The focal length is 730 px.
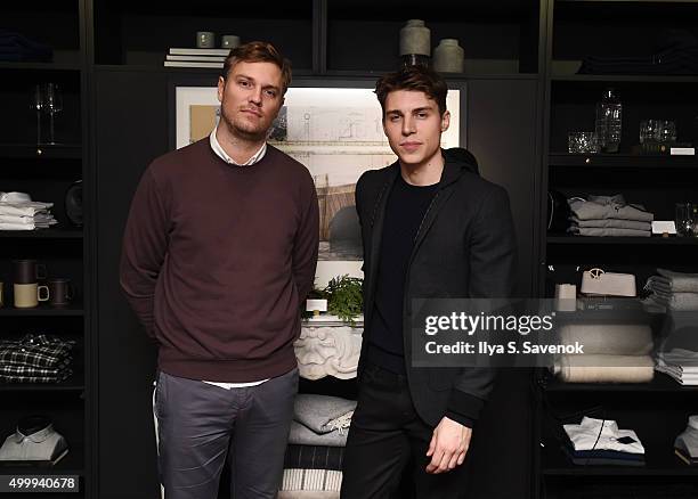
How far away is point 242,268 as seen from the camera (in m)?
2.16

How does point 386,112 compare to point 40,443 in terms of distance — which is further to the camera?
point 40,443

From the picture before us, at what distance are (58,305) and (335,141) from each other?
4.48ft

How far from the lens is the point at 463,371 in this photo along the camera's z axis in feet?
6.28

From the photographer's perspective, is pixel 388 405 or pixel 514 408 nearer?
pixel 388 405

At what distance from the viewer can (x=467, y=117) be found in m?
3.06

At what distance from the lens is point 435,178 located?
6.70 feet

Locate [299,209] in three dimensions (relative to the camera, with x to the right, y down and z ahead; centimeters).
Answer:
(-16, -13, 234)

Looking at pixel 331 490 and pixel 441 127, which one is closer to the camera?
pixel 441 127

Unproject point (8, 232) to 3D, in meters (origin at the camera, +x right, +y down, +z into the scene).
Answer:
(-1.38, -0.07, 2.97)

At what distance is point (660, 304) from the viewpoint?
3262 mm

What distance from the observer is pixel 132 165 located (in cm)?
300

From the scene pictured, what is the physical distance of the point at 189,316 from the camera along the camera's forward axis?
2.16 metres

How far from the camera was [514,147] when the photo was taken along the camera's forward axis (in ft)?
10.1

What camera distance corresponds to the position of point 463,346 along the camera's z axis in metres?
1.98

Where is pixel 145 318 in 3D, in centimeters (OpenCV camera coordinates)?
(-65, 22, 232)

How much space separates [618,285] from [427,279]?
1.60 metres

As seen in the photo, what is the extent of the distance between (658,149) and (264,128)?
5.96 feet

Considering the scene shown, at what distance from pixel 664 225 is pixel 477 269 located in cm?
170

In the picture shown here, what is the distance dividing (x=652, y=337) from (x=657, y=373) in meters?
0.18

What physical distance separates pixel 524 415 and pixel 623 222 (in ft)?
3.07
